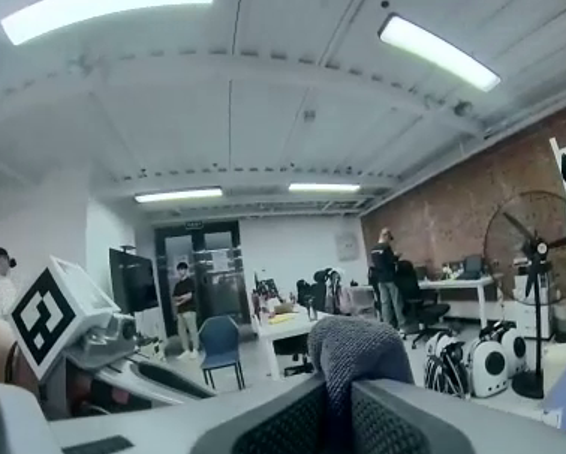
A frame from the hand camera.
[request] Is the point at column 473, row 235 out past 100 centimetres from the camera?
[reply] Yep.
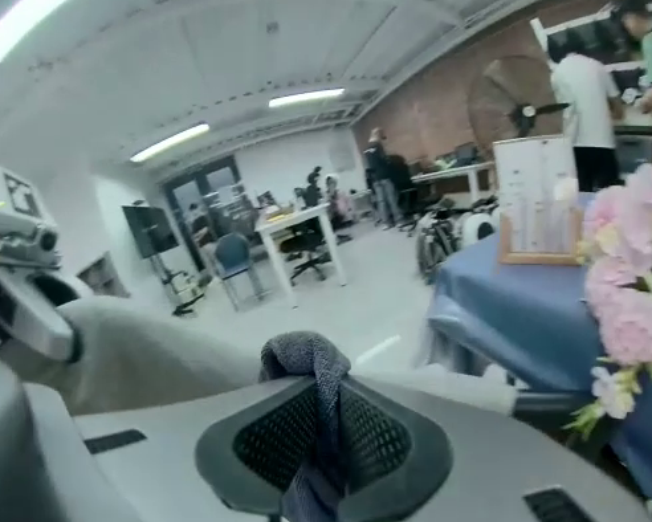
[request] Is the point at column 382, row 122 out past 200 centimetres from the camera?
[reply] Yep.
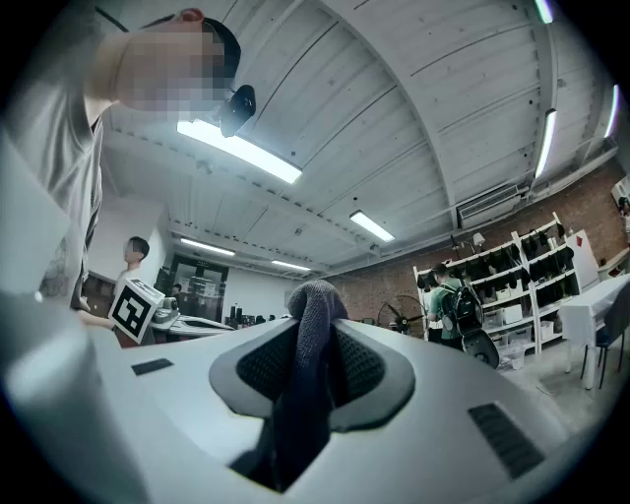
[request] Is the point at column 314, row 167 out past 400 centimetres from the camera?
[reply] Nope.
